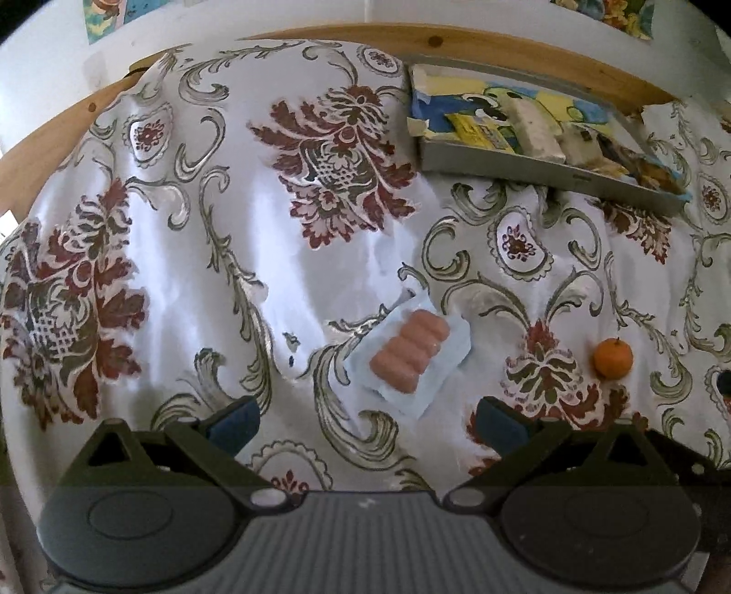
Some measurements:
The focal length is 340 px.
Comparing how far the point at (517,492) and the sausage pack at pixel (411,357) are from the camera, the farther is the sausage pack at pixel (411,357).
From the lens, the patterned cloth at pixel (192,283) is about 219 millimetres away.
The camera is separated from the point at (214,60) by 253 millimetres.
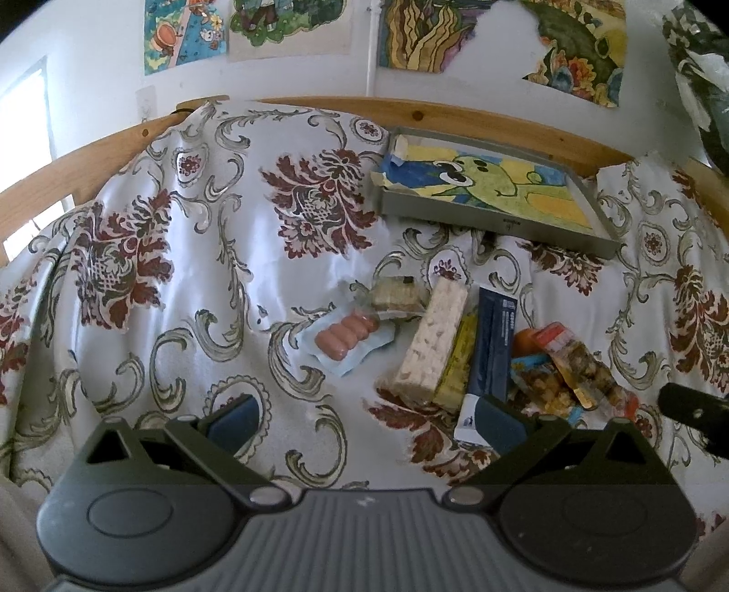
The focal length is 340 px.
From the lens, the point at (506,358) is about 291 millimetres away.
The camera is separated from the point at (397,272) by 407 millimetres.
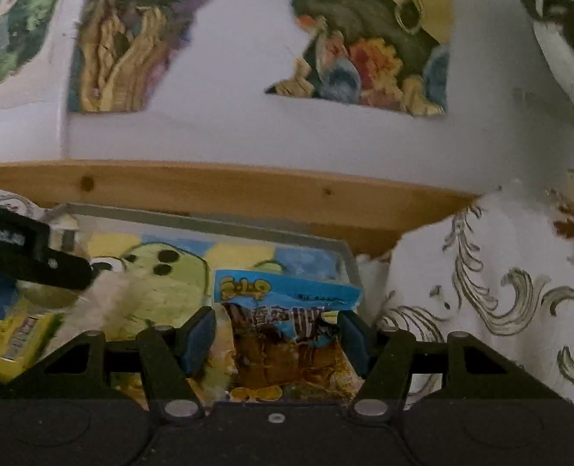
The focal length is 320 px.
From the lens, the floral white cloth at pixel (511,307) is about 190 millimetres away.
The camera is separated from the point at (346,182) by 338 millimetres.
